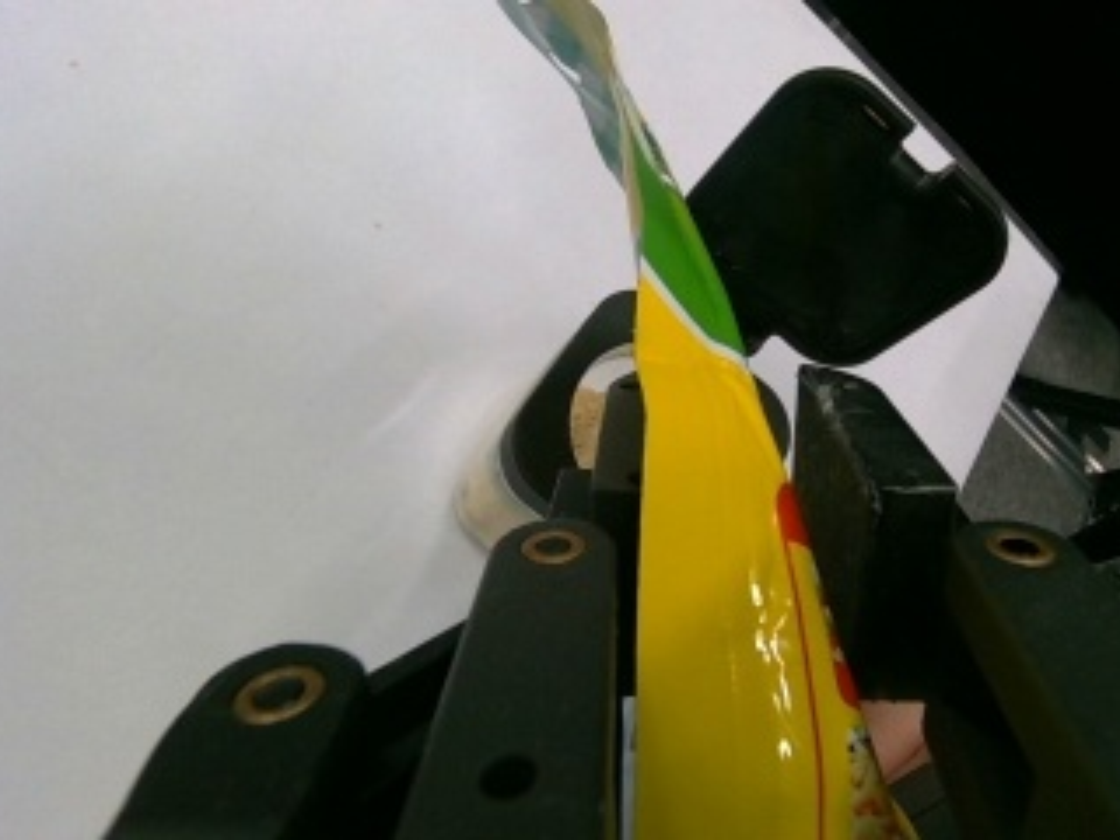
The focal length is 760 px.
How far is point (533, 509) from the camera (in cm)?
20.4
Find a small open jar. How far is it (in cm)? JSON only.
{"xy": [537, 446], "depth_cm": 20.3}
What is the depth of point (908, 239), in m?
0.20
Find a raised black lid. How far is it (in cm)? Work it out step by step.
Pixel: (848, 218)
Opposite edges: (731, 143), (923, 323)
Apparent size = sqrt((923 - 731)^2 + (323 - 143)^2) = 263 px
True size ≈ 7.1 cm
Depth = focal length * true size / apparent size = 760 * 7.1 / 263 = 20.5 cm
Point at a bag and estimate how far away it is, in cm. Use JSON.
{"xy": [705, 579], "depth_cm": 8.2}
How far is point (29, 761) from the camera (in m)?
0.20
